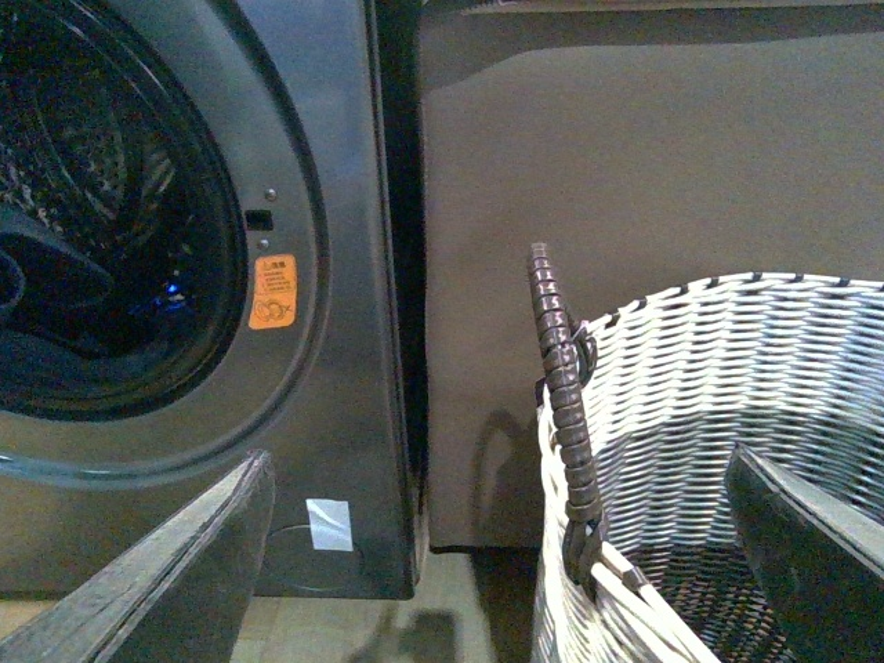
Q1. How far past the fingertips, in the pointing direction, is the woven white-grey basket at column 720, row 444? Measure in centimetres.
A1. about 28.0 centimetres

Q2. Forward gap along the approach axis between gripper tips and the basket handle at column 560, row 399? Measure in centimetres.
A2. about 8.4 centimetres

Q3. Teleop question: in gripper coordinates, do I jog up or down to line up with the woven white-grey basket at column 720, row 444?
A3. down

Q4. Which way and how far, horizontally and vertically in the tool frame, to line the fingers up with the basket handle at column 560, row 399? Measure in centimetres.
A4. right 3.4 centimetres, then down 4.8 centimetres

